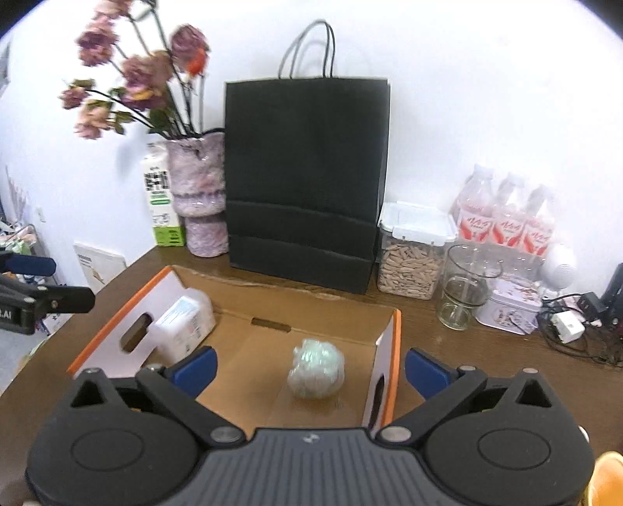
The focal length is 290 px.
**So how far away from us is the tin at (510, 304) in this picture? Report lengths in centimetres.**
37 centimeters

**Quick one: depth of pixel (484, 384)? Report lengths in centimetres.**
8 centimeters

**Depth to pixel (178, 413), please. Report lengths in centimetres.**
6 centimeters

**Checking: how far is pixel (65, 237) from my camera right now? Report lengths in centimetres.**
97 centimeters

